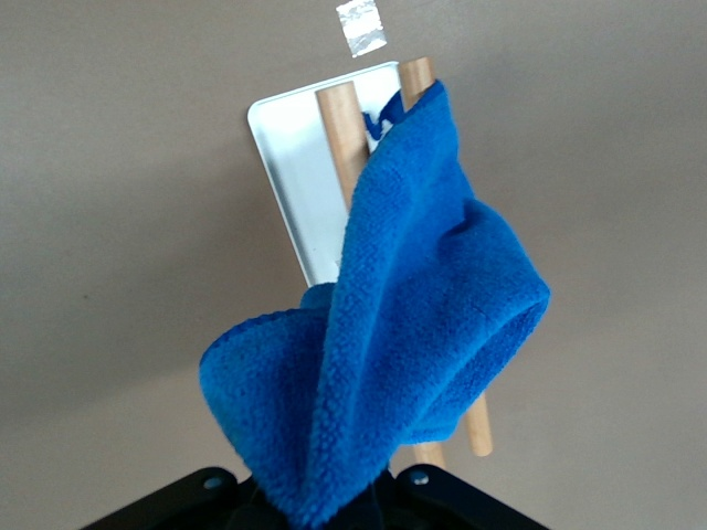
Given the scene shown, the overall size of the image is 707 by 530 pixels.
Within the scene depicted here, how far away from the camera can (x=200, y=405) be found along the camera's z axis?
1.081 ft

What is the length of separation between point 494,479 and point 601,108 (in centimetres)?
36.0

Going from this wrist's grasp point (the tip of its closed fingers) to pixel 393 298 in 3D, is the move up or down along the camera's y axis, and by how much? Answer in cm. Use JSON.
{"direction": "up", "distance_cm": 5.5}

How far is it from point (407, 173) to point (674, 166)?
35.0cm

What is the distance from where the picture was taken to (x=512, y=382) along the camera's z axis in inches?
15.61

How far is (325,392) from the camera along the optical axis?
9.0cm

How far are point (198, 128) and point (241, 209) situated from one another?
56mm

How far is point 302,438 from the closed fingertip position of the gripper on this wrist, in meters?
0.078

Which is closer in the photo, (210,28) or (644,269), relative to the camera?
(210,28)

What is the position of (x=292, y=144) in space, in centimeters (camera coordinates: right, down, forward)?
(-4.2, -8.1, 27.5)

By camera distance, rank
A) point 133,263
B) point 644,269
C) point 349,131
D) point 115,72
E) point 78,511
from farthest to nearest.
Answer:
point 644,269 → point 78,511 → point 133,263 → point 115,72 → point 349,131

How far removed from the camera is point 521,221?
339 millimetres

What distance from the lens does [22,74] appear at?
234 mm

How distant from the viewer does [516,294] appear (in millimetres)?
119

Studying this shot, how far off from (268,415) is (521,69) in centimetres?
29.8

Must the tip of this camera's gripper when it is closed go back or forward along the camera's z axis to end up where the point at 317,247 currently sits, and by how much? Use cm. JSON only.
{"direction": "forward", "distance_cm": 13.9}

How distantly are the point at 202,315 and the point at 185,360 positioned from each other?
0.128ft

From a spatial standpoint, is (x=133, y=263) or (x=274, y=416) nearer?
(x=274, y=416)

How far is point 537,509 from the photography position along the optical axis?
0.472m

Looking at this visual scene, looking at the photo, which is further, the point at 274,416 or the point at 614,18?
the point at 614,18

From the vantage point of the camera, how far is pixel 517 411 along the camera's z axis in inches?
16.17

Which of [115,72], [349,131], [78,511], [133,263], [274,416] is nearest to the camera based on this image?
[274,416]

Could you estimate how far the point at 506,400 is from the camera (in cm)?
40.3

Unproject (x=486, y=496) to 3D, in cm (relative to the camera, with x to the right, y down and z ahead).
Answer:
(3.1, 5.5, 10.3)

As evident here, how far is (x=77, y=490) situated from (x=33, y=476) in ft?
0.107

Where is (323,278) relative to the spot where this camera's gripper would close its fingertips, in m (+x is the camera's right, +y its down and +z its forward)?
(-0.014, -0.056, 0.148)

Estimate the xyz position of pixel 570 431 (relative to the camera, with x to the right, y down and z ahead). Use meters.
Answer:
(0.221, 0.167, 0.439)
